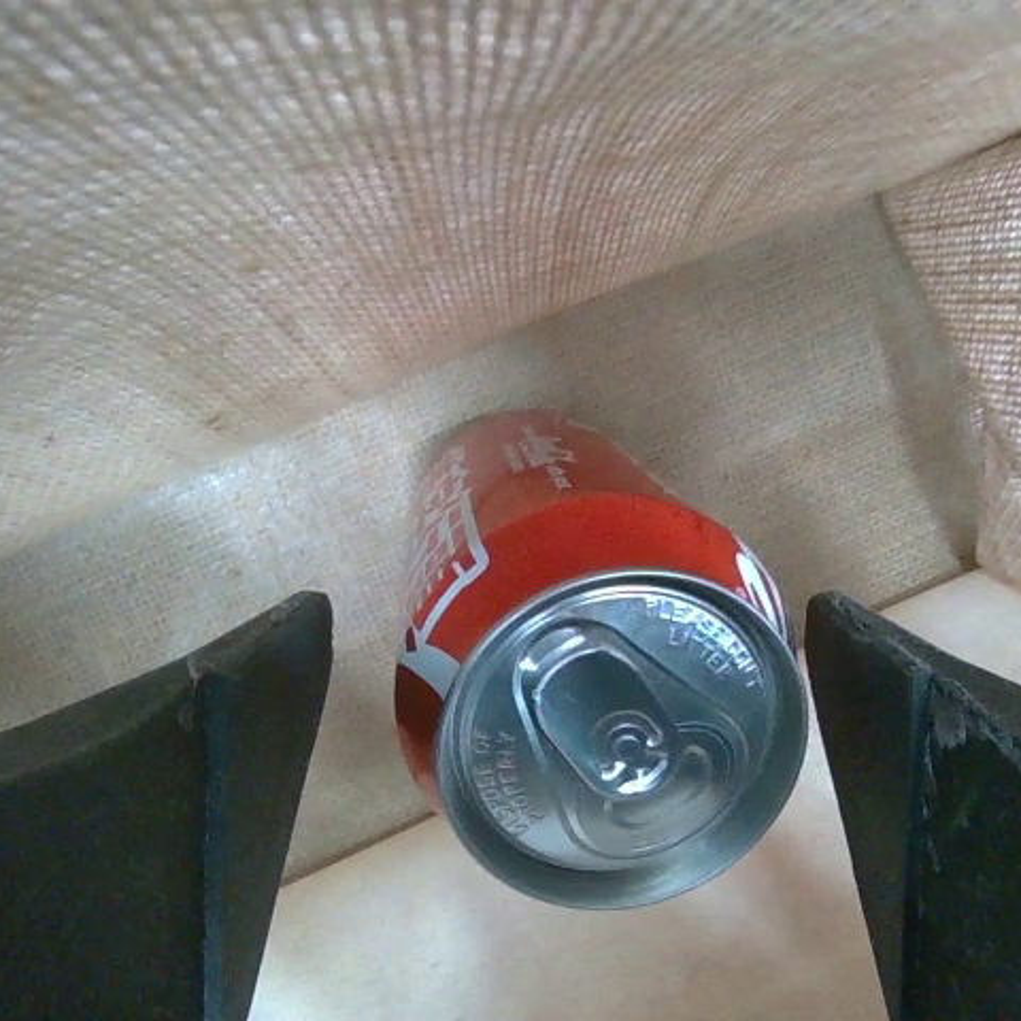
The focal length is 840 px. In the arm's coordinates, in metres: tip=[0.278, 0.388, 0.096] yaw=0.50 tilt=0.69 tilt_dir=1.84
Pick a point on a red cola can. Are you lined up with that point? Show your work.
Red cola can: pixel (600, 700)
Going straight down, the gripper lands at: (569, 610)
Gap right in the picture ≈ -0.002 m
Gap up in the picture ≈ 0.000 m
Picture right, in the arm's axes = (cos(yaw), sin(yaw)) = (cos(0.50), sin(0.50)) = (0.878, 0.479)
Picture up, in the arm's axes = (-sin(yaw), cos(yaw)) = (-0.479, 0.878)
Move = gap right × picture right + gap up × picture up = -0.002 × (0.878, 0.479) + 0.000 × (-0.479, 0.878) = (-0.002, -0.001) m
New position = tip + move = (0.278, 0.388) + (-0.002, -0.001) = (0.276, 0.387) m
Distance to move = √((-0.002)² + (-0.001)²) = 0.002 m
Lined up (within 0.02 m)? 0.002 < 0.02, so yes
